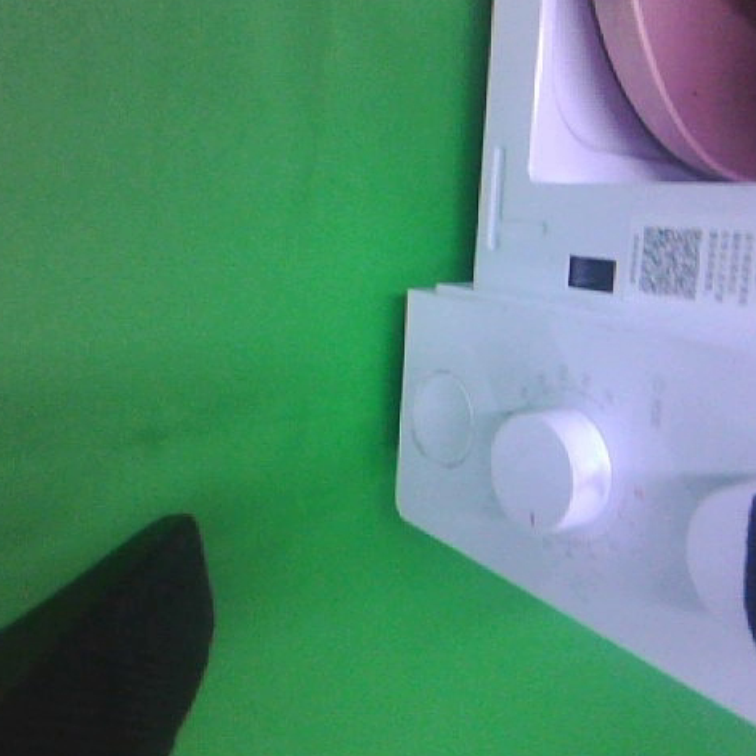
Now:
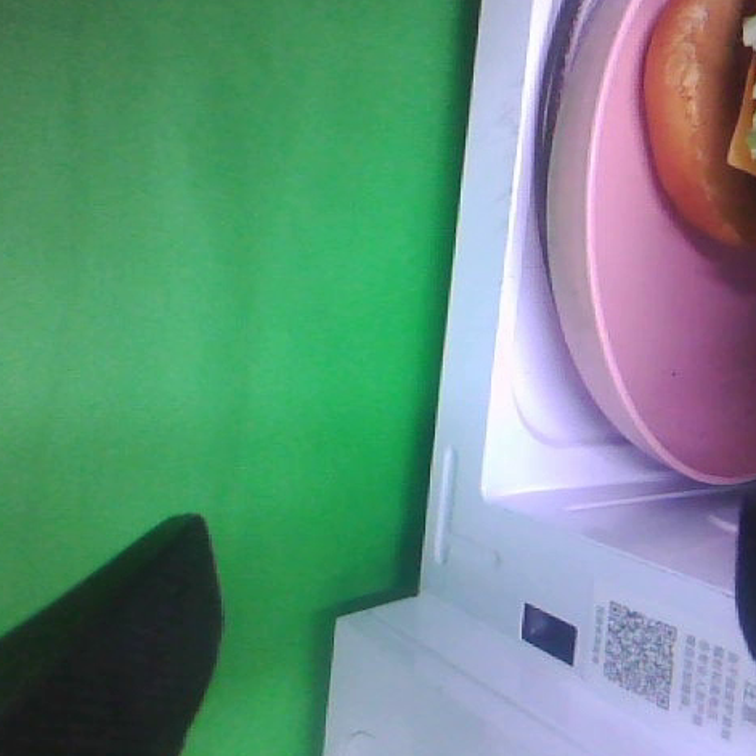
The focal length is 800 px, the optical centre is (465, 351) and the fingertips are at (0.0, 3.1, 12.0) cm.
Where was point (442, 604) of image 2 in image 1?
[496, 280]
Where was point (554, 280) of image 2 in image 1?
out of view
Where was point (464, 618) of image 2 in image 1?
[518, 283]
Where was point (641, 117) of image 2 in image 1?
out of view
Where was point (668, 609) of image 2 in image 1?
[695, 215]
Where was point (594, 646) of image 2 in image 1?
[631, 269]
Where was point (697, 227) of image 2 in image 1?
out of view
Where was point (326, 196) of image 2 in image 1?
out of view
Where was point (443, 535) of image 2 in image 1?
[495, 225]
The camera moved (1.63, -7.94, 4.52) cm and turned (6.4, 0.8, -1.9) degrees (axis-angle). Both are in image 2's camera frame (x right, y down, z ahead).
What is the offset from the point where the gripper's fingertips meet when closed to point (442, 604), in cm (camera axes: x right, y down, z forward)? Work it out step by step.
Match in image 1: (496, 280)
Lens distortion: small
With the camera's turn undone = (496, 280) rotated by (-6.4, -0.8, 1.9) degrees = (486, 370)
Parallax in y = 370 - 604 = -234 px
Pixels from centre = 370 - 351 = 19 px
Depth = (focal length * move down - pixels from centre * move ahead) / parallax = (800 * (-7.94) - 19 * 4.52) / (-234) = (-6352 - 85.88) / (-234) = -6437.88 / (-234) = 27.5 cm
Right of the camera = (x - centre x) * depth / focal length = (442 - 465) * 27.5 / 800 = -0.8 cm
Down from the camera = (y - centre y) * depth / focal length = (604 - 351) * 27.5 / 800 = 8.7 cm
Offset = (right, down, depth) - fingertips = (-0.8, 8.7, 27.5) - (0.0, 3.1, 12.0) = (-0.8, 5.6, 15.5) cm
Between the fingers? no
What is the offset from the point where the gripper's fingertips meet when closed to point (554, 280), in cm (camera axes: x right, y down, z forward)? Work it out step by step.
Match in image 1: out of view, so can't triangulate
Depth by eye ≈ 25.4 cm
Right of the camera = (x - centre x) * depth / focal length = (554 - 465) * 25.4 / 800 = 2.8 cm
Down from the camera = (y - centre y) * depth / focal length = (280 - 351) * 25.4 / 800 = -2.3 cm
Offset = (right, down, depth) - fingertips = (2.8, -2.3, 25.4) - (0.0, 3.1, 12.0) = (2.8, -5.4, 13.4) cm
Between the fingers? no
